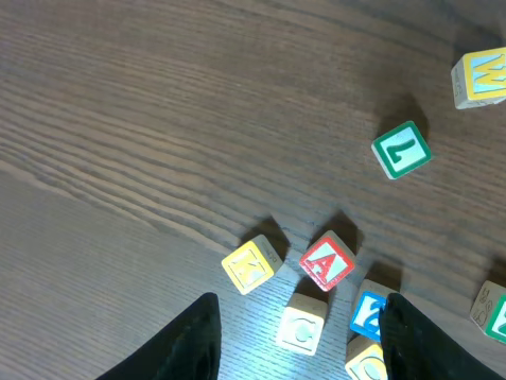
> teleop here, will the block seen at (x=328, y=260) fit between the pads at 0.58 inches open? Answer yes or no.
No
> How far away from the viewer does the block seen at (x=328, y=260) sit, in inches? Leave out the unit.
9.4
